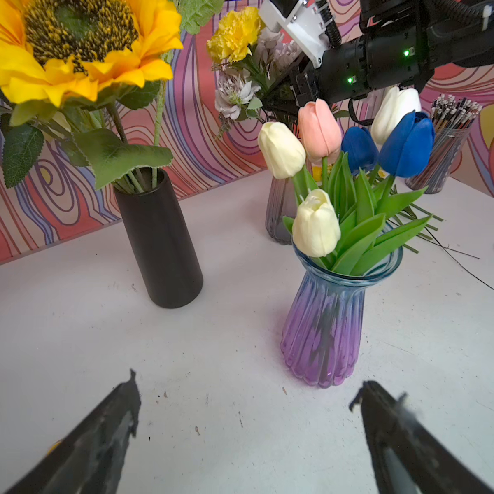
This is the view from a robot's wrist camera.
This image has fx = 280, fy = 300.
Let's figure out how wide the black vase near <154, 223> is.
~8.1 cm
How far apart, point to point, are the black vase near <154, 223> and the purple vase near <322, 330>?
~24.2 cm
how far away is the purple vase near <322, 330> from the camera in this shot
~30.5 cm
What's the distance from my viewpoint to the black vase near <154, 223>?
~36.6 cm
